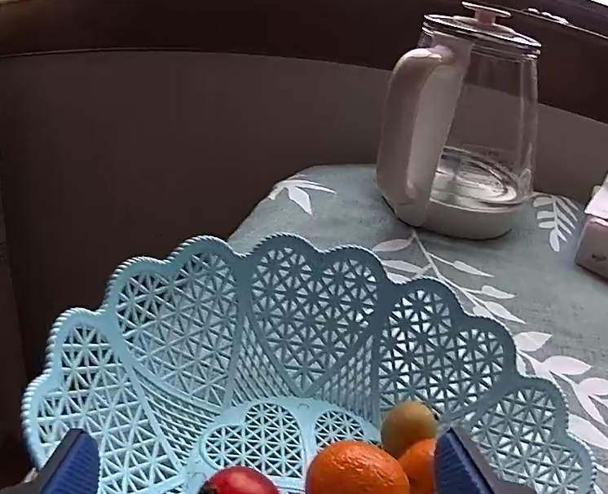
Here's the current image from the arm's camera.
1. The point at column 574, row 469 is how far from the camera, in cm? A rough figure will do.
17 cm
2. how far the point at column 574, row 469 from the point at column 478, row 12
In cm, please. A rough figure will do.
38 cm
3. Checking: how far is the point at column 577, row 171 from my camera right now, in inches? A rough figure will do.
24 in
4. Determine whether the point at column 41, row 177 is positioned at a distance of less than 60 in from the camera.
yes
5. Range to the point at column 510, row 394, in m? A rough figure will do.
0.22 m
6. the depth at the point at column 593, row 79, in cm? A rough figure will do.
56 cm
